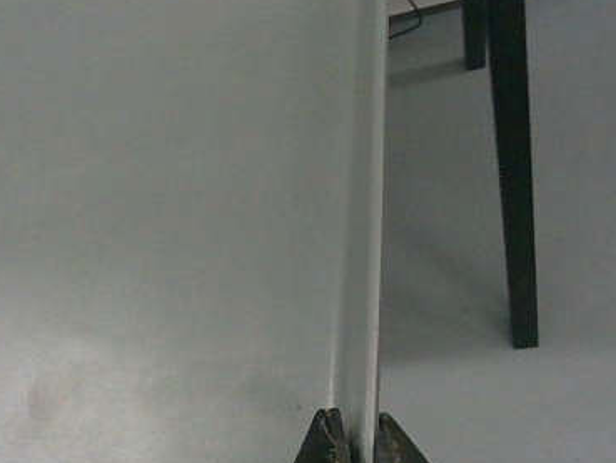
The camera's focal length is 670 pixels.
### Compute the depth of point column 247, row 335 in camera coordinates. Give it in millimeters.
Point column 247, row 335 sits about 117 millimeters away.

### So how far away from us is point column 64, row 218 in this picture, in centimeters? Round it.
14 centimeters.

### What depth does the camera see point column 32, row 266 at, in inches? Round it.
It's 5 inches away.

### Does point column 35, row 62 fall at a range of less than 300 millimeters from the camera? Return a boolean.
true

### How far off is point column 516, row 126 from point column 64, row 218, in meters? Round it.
About 0.67 meters apart.

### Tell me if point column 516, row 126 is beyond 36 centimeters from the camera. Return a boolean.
true

